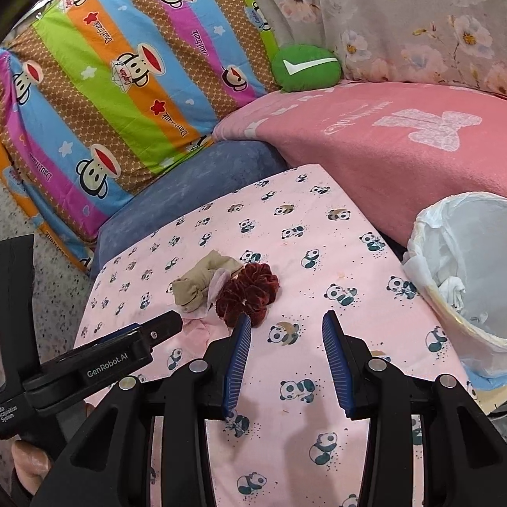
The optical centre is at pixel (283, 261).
how far is the maroon scrunchie from the camera along each axis (x forward, y right, z down)? give three numbers in centimetres.
=> 27.7, -4.3, 3.5
